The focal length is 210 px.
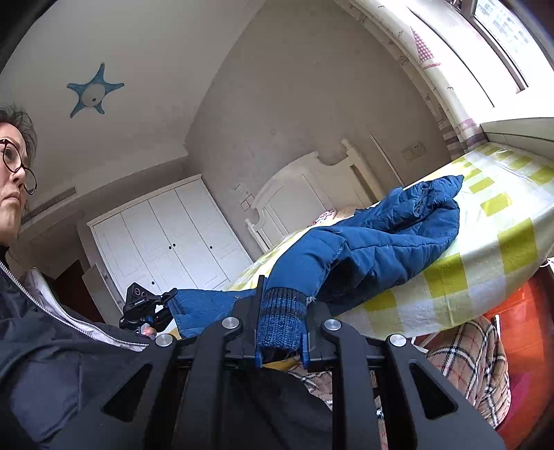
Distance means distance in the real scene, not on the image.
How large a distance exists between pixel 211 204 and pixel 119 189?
1.40 m

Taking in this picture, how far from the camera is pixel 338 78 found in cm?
124.3

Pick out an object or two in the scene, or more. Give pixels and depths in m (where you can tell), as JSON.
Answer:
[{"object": "white headboard", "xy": [311, 187], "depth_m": 1.782}, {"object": "person", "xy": [13, 172]}, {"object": "blue quilted jacket", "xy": [387, 239]}, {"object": "yellow-and-white checked cover", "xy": [499, 239]}, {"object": "plaid blanket", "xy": [464, 363]}, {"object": "white wardrobe", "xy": [166, 235], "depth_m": 2.329}]

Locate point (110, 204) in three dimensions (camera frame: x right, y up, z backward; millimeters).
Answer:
(-2309, 352, -2250)

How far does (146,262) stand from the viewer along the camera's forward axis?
6.829 feet

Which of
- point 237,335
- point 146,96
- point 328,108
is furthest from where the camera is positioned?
point 146,96

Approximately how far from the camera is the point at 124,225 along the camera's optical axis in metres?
2.05

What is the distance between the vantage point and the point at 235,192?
2528 mm

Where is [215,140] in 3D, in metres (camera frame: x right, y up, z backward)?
(-0.759, 1.084, -2.351)

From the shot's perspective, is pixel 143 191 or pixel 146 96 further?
pixel 143 191

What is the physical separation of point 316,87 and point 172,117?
186.3 centimetres

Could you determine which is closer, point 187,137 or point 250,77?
point 250,77

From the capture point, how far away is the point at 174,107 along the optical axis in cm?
206.5

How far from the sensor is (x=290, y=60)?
1.36 m

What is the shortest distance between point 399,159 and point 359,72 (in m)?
0.69

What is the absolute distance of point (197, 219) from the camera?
264.2 centimetres

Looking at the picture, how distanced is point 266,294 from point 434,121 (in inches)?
60.44

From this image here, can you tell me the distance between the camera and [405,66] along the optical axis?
2.502 feet
